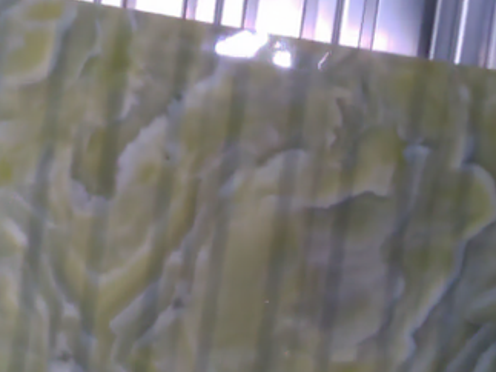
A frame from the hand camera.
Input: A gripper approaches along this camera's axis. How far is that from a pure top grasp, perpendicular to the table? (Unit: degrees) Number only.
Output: 5
